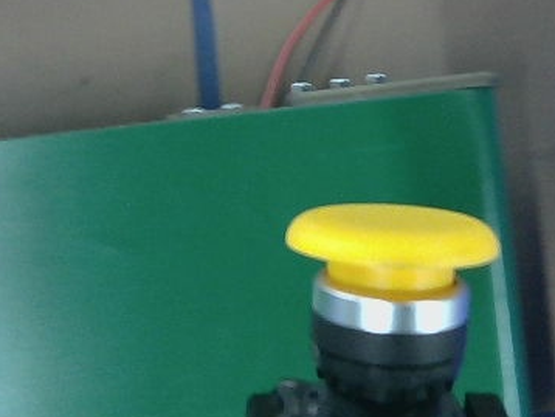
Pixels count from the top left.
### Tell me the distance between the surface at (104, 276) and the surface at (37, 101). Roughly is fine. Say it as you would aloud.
one hundred eight millimetres

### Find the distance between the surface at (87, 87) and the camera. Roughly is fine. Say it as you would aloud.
three hundred thirty-one millimetres

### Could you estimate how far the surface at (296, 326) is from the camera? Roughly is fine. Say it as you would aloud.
two hundred sixty-eight millimetres

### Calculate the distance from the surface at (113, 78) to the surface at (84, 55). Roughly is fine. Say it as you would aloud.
seventeen millimetres

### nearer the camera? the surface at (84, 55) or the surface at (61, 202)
the surface at (61, 202)

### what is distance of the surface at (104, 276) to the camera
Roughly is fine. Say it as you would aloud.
two hundred sixty-five millimetres

